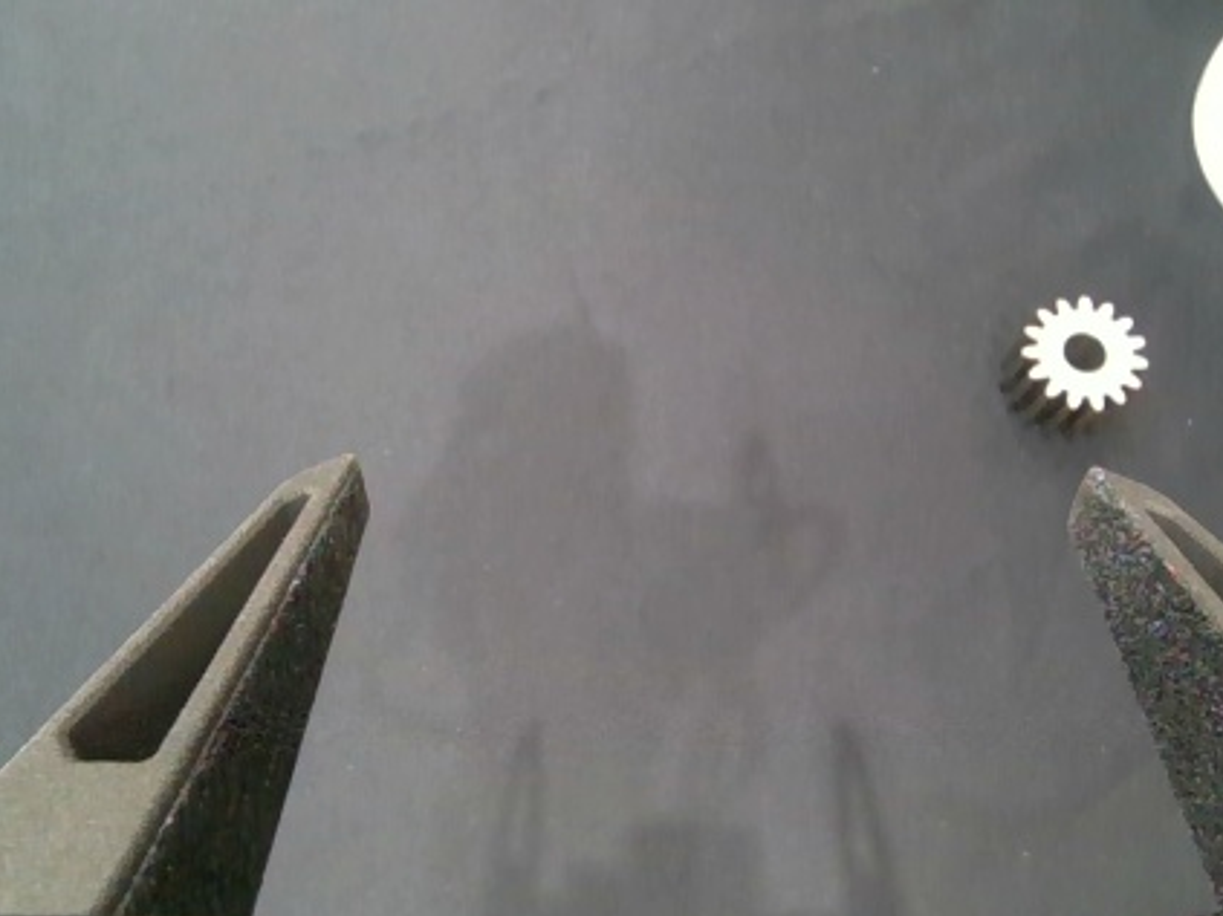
Before I do anything, I need to know how wide the small silver toothed gear at pixel (x=1068, y=374) is.
Answer:
4.0 cm.
please estimate depth for the small silver toothed gear at pixel (x=1068, y=374)
Answer:
31.6 cm.
